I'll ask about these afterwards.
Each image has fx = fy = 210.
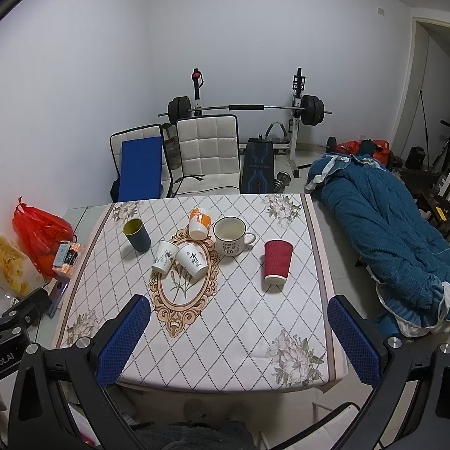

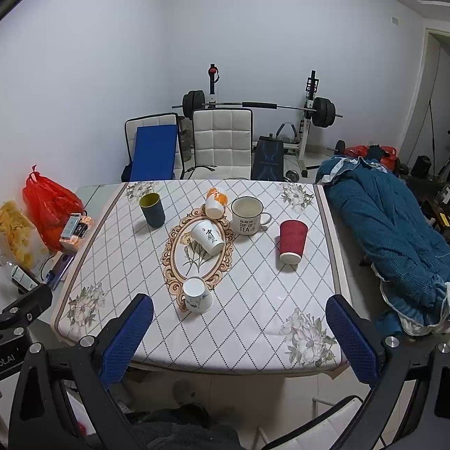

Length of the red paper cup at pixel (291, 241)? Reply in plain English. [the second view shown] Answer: Probably 131 mm.
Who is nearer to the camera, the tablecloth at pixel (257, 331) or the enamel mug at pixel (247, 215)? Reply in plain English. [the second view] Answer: The tablecloth is closest.
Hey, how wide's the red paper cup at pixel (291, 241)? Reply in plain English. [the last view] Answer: Somewhere near 76 mm.
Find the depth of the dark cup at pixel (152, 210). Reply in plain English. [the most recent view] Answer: It's 624 mm away.
